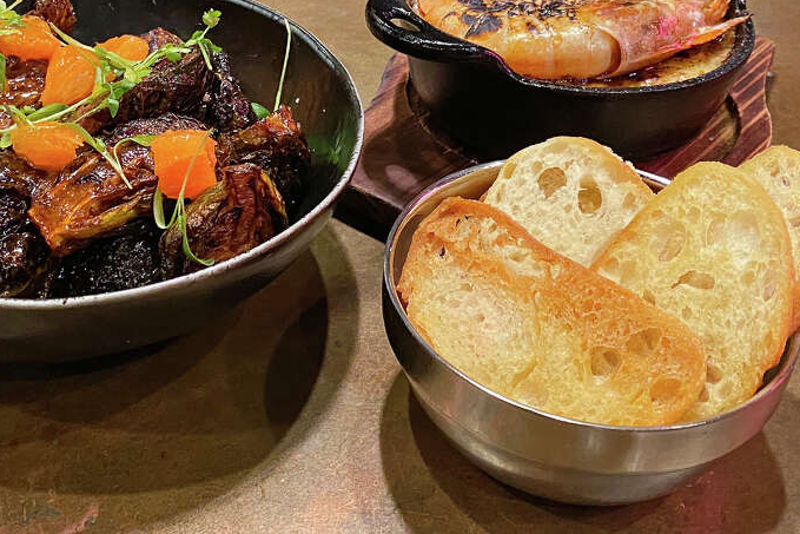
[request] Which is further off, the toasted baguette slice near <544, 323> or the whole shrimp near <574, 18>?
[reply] the whole shrimp
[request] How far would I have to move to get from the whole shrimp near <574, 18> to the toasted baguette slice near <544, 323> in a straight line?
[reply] 0.178 m
